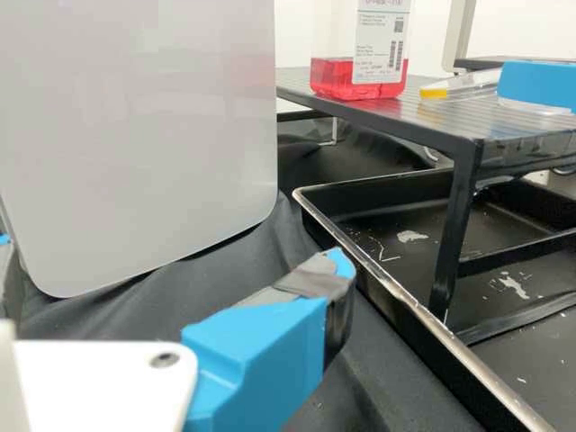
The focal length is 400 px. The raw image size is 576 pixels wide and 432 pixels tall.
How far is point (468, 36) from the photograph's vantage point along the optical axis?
603 mm

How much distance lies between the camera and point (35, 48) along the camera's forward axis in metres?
0.276

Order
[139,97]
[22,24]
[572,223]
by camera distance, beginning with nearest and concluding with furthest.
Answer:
[22,24] → [139,97] → [572,223]

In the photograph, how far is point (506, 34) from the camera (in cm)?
62.0

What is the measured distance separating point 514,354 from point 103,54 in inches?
14.68

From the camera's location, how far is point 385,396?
25.5 centimetres

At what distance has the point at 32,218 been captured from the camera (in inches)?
12.07

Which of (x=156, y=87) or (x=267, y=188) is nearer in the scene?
(x=156, y=87)

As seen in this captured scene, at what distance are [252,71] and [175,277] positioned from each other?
0.217 metres

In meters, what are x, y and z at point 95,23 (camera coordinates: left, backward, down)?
(0.137, -0.296, -0.141)

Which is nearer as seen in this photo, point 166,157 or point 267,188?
point 166,157

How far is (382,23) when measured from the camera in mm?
342

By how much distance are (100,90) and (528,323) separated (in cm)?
38.0

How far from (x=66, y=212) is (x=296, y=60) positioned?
612mm

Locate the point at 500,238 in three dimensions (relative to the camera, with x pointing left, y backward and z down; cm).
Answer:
(-23.7, -44.5, 2.2)

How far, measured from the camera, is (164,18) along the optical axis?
330 millimetres

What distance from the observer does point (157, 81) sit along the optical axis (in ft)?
1.117

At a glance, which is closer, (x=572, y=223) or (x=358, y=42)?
(x=358, y=42)

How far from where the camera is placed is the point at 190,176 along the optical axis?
39.0 centimetres

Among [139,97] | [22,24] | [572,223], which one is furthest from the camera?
[572,223]

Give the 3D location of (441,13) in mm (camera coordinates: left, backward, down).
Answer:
(-273, -709, -355)

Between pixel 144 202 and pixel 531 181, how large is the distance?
0.430 m

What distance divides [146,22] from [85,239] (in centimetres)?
18.2
